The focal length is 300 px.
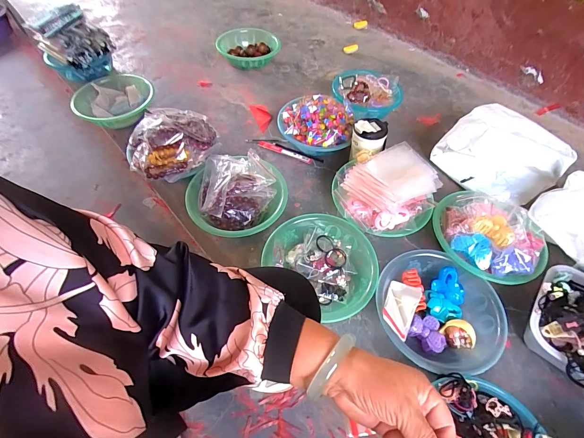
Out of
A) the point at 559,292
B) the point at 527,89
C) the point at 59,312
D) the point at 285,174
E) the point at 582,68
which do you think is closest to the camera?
the point at 59,312

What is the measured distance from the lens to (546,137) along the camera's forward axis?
0.873m

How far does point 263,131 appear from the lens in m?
0.985

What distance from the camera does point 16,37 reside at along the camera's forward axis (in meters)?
1.697

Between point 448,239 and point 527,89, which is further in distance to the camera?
point 527,89

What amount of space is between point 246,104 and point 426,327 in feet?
2.930

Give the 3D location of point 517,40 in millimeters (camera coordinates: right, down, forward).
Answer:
(772, -610, 1029)

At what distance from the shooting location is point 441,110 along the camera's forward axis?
1.077 meters

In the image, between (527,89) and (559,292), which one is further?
(527,89)

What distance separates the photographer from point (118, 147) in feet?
3.978

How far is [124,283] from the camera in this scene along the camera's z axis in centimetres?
26.6

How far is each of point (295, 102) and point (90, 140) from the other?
91.4cm

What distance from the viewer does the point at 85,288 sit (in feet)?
0.725

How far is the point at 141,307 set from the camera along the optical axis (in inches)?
11.01

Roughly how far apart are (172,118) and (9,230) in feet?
2.244

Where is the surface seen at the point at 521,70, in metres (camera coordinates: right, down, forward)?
(0.814, -0.529, 1.068)

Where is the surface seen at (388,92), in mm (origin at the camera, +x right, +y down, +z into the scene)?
(311, -409, 973)

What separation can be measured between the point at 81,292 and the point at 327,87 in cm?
103.5

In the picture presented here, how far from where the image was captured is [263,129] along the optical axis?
0.986 meters

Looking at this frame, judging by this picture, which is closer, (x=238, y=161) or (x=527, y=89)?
(x=238, y=161)

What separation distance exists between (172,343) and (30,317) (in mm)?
135

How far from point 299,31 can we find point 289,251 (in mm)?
1213

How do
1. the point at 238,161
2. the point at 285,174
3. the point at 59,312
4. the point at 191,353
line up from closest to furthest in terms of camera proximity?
the point at 59,312 < the point at 191,353 < the point at 238,161 < the point at 285,174
